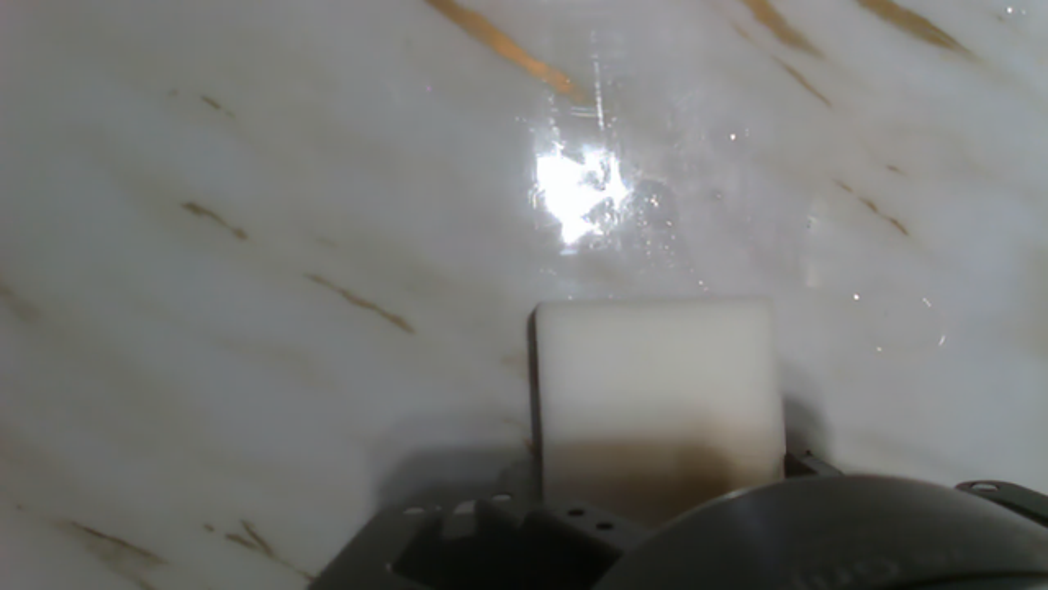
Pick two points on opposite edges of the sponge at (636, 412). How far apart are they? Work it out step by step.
Real size ~ 6.8 cm
Edges: (540, 415), (781, 410)
Size in the image = sqrt((781 - 540)**2 + (415 - 410)**2) = 241 px
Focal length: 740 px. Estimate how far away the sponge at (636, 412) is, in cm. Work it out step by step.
Distance from the camera = focal length * real size / size in the image = 740 * 6.8 / 241 = 20.9 cm
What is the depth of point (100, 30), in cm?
23.7
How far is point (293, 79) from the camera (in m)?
0.237
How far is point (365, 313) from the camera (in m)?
0.235
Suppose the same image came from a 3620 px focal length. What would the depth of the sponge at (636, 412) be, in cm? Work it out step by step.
Distance from the camera = focal length * real size / size in the image = 3620 * 6.8 / 241 = 102.1 cm
